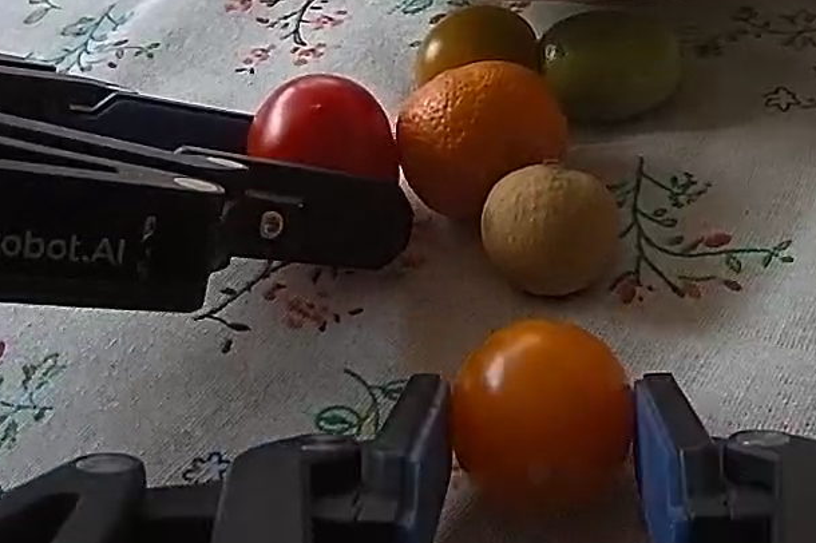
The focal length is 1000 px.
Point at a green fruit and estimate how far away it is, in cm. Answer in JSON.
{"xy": [613, 63], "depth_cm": 23.1}
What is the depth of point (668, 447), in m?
0.11
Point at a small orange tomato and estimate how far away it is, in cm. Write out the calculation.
Position in the image: (541, 408)
Edge pixels: (542, 320), (542, 514)
Size in pixels = 514 - 320 = 194 px
True size ≈ 2.8 cm
Depth = focal length · true size / size in pixels = 1000 · 2.8 / 194 = 14.4 cm
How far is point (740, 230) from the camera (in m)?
0.21
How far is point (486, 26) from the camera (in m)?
0.24
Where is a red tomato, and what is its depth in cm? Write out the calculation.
Position in the image: (323, 127)
Edge pixels: (257, 109), (395, 136)
Size in pixels = √((395 - 257)² + (136 - 109)²) = 141 px
True size ≈ 3.0 cm
Depth = focal length · true size / size in pixels = 1000 · 3.0 / 141 = 21.3 cm
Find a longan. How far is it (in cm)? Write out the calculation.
Position in the image: (547, 228)
Edge pixels: (481, 243), (620, 218)
Size in pixels = √((620 - 481)² + (243 - 218)²) = 141 px
True size ≈ 2.8 cm
Depth = focal length · true size / size in pixels = 1000 · 2.8 / 141 = 19.9 cm
